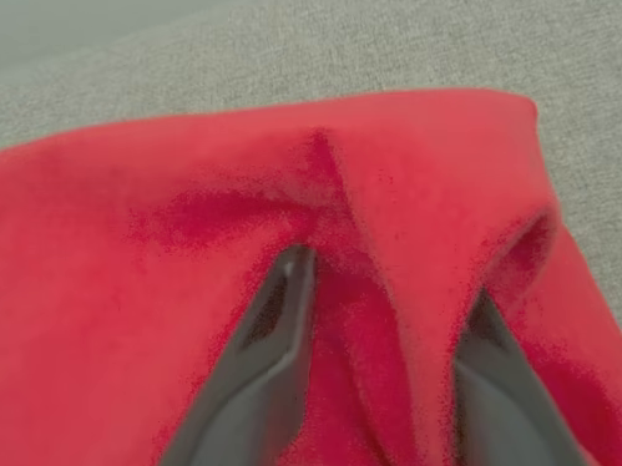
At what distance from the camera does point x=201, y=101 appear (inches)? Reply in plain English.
In camera coordinates, point x=201, y=101 has a depth of 7.7 inches.
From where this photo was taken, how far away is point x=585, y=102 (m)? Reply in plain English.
Measured from the camera, point x=585, y=102 is 0.173 meters away.
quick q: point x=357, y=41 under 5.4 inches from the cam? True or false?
False
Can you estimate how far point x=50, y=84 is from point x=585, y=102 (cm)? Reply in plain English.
Going straight from point x=585, y=102 to point x=50, y=84 covers 17.5 centimeters.
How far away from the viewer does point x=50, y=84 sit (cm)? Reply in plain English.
In camera coordinates, point x=50, y=84 has a depth of 21.4 centimeters.
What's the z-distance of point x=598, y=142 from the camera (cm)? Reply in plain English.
Point x=598, y=142 has a depth from the camera of 16.7 centimeters.
